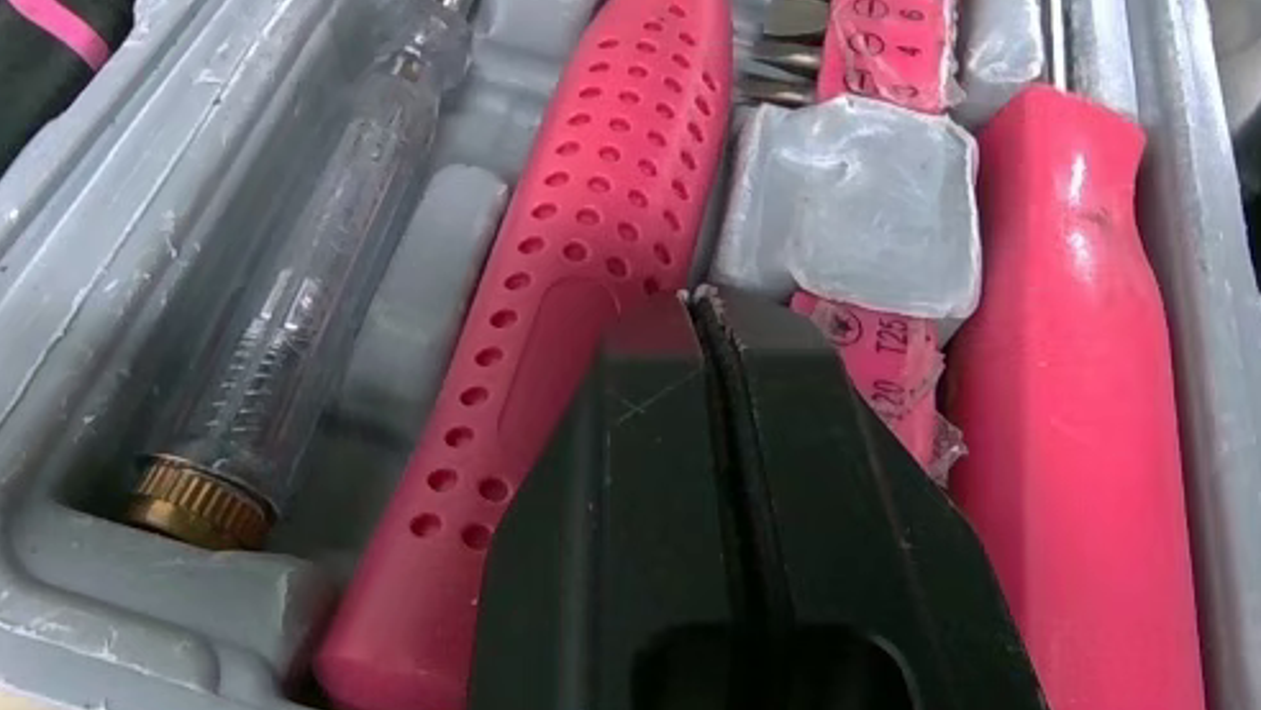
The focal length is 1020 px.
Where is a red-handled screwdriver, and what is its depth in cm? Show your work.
Position in the image: (1057, 367)
Endpoints: (953, 339), (1165, 318)
Size in pixels = √((1165 − 953)² + (339 − 318)²) = 213 px
Real size ≈ 2.3 cm
Distance from the camera = focal length × real size ÷ size in pixels = 1020 × 2.3 ÷ 213 = 11.0 cm
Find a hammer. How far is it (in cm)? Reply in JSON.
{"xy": [603, 221], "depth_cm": 11.2}
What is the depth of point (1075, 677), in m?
0.09
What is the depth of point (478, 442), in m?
0.10
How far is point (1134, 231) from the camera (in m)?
0.12
